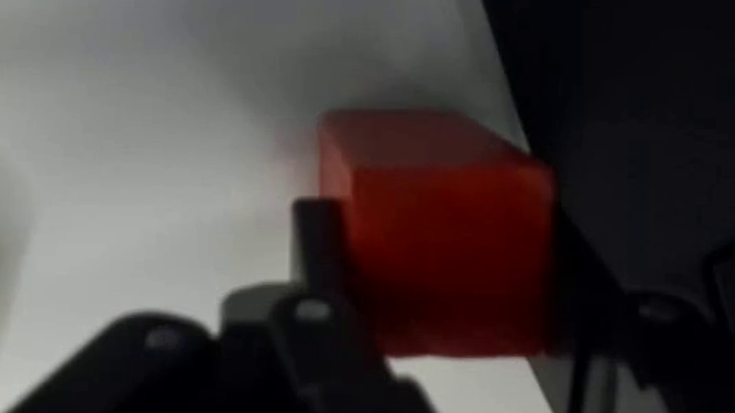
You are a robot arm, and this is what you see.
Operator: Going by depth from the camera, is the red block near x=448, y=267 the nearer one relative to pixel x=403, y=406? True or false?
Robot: False
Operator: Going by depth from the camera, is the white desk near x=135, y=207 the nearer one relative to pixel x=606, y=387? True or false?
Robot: False
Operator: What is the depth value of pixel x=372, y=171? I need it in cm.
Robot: I'd estimate 14.6 centimeters.
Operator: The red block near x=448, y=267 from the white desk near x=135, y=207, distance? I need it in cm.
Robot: Roughly 7.7 centimeters in a straight line.
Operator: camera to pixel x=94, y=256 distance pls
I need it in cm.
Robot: 19.9 centimeters, roughly.
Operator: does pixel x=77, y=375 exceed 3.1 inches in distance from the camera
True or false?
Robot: True
